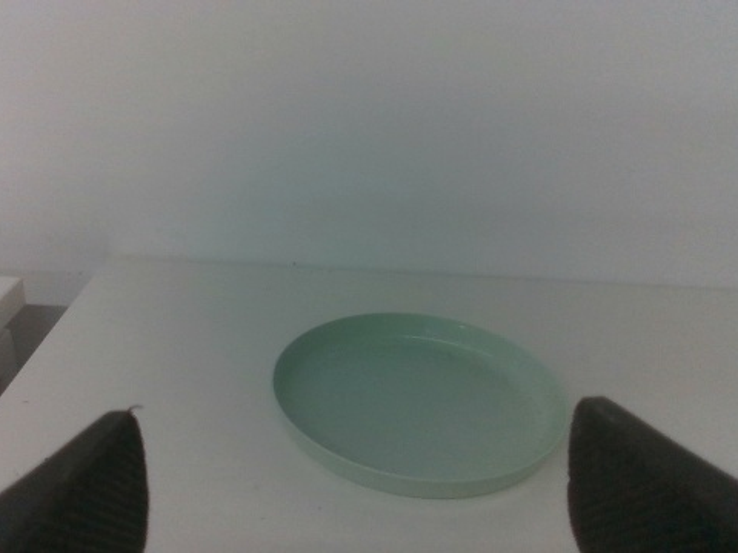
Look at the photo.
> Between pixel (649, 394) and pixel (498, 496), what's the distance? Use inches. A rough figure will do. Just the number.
7
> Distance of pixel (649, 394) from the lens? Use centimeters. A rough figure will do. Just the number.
50
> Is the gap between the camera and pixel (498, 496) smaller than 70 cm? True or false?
true
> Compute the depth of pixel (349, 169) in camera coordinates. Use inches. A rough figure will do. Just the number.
24
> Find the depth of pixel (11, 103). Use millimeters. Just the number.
583
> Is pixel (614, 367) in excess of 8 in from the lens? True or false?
true
